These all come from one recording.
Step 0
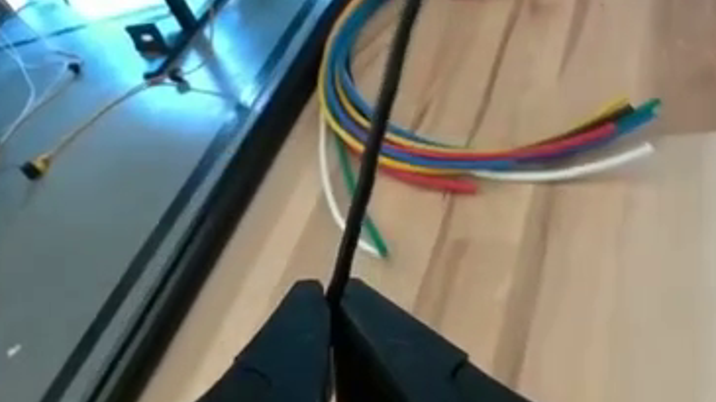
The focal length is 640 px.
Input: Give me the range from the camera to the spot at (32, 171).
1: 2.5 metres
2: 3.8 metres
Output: 1
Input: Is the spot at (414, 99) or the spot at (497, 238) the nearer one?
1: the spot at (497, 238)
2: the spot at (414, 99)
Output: 1
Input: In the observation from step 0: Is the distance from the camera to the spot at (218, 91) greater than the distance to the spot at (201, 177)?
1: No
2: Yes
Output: 2
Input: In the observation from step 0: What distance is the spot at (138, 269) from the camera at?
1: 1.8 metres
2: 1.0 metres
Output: 1
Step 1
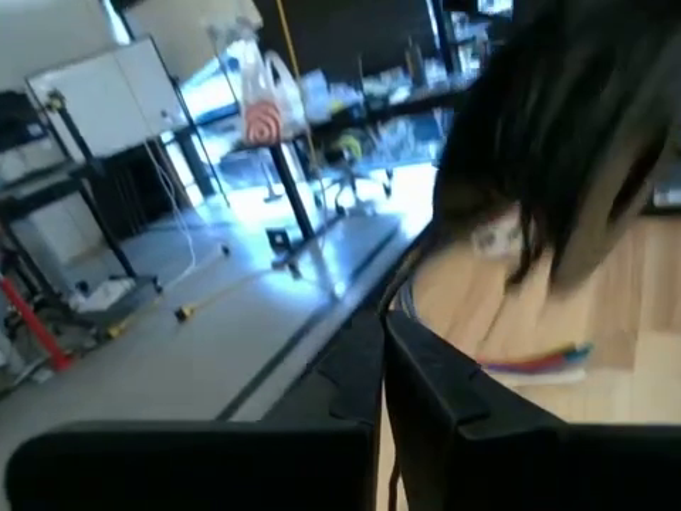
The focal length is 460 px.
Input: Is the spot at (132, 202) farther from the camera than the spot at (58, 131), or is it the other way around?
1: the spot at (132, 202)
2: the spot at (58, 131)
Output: 1
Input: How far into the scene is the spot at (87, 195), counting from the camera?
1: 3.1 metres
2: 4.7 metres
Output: 1
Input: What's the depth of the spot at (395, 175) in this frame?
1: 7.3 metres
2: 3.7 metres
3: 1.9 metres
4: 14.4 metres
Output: 2
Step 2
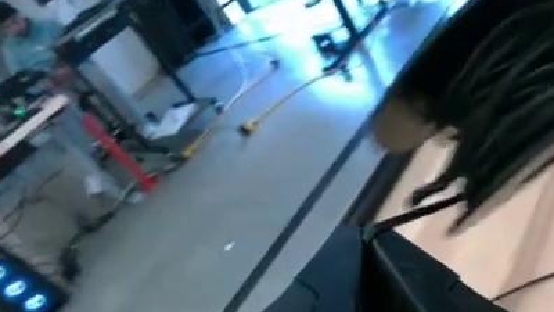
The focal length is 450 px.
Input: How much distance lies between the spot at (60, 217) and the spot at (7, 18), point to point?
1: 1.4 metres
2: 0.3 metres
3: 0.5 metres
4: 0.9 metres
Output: 1
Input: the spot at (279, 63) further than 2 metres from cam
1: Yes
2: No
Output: 1
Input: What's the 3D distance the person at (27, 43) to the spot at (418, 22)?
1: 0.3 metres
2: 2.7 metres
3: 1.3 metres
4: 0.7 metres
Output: 2
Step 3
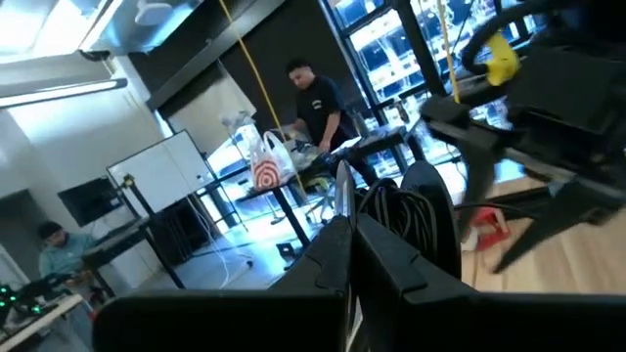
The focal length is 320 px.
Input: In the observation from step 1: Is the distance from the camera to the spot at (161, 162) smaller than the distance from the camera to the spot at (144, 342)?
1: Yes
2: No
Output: 2
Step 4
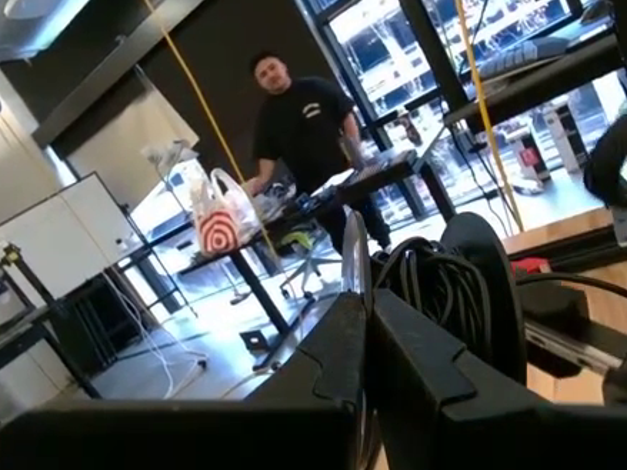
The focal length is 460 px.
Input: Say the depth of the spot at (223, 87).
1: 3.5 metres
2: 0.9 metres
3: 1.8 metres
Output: 1
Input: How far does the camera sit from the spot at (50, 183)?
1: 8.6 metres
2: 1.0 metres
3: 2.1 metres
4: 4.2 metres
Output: 4
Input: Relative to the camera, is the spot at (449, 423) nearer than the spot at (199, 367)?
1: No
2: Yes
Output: 2
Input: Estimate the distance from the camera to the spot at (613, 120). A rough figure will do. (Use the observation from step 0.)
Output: 0.4 metres
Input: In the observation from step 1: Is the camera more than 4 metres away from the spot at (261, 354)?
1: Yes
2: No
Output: 2
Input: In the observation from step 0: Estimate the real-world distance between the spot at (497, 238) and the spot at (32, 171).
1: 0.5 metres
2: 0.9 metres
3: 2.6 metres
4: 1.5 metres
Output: 3
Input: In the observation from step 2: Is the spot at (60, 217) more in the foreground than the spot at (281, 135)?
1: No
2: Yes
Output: 1
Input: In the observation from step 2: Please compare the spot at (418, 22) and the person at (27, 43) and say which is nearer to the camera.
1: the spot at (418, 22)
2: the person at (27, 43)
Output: 1
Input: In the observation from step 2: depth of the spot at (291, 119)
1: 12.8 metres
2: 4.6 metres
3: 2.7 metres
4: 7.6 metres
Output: 3
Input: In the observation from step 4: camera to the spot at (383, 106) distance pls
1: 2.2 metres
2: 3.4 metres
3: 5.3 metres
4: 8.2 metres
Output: 2
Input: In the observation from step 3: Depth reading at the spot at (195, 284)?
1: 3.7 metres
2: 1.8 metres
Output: 1
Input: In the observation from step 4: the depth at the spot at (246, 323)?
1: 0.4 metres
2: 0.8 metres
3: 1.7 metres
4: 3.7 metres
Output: 4
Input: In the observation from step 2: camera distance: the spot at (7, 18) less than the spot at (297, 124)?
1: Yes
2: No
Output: 2
